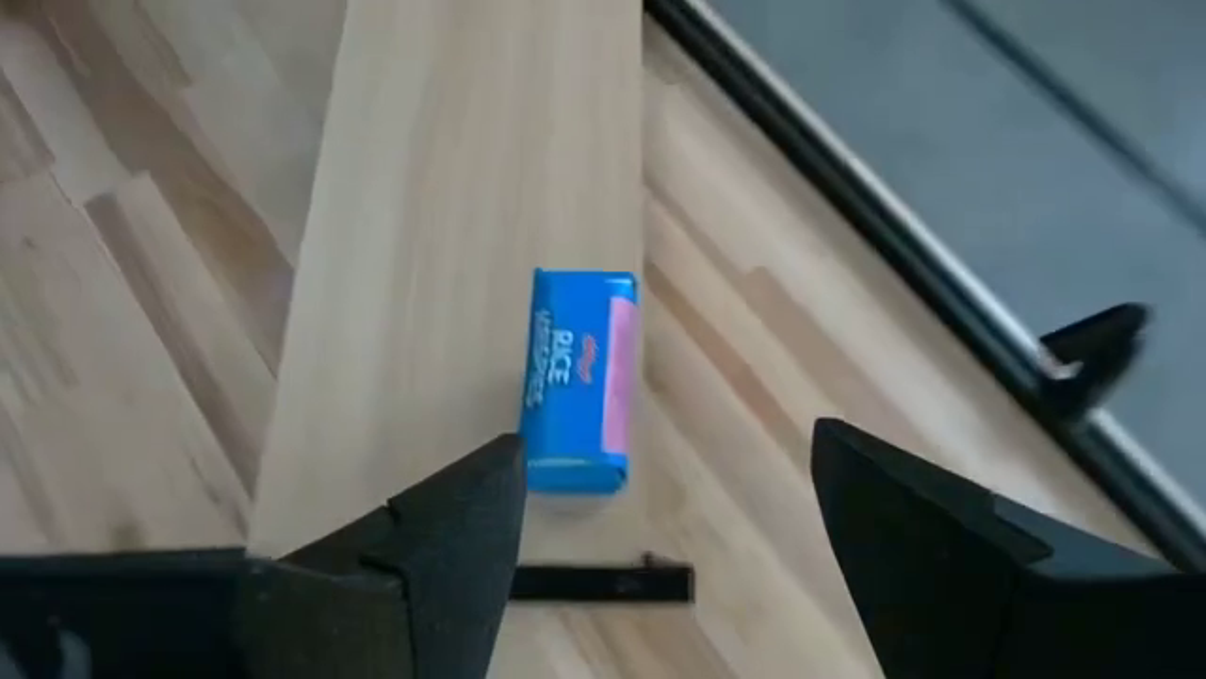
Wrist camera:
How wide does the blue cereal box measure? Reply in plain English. Side to side, the width of the blue cereal box is about 3.5 centimeters.
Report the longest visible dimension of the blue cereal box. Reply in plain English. The true length of the blue cereal box, not its pixel size, is 7.3 centimeters.
